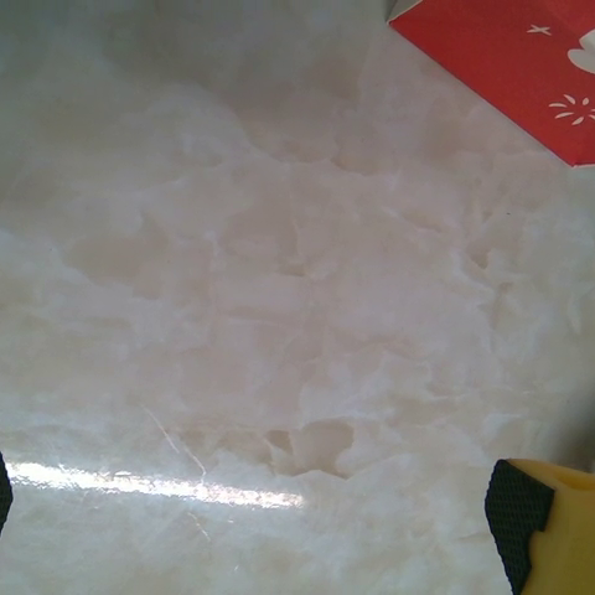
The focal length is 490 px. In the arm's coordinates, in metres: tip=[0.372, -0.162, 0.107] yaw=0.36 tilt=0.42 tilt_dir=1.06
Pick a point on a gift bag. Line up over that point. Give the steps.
Gift bag: pixel (563, 65)
Going straight down, the gripper lands at: (166, 349)
Gap right in the picture ~ 0.121 m
Gap up in the picture ~ 0.098 m
Picture right, in the arm's axes = (cos(yaw), sin(yaw)) = (cos(0.36), sin(0.36)) = (0.936, 0.352)
Picture up, in the arm's axes = (-sin(yaw), cos(yaw)) = (-0.352, 0.936)
Move = gap right * picture right + gap up * picture up = 0.121 * (0.936, 0.352) + 0.098 * (-0.352, 0.936) = (0.079, 0.134) m
Target = tip + move = (0.372, -0.162) + (0.079, 0.134) = (0.451, -0.028) m
Distance to move = sqrt(0.079**2 + 0.134**2) = 0.156 m
Lined up before moving (within 0.02 m)? 0.156 >= 0.02, so no
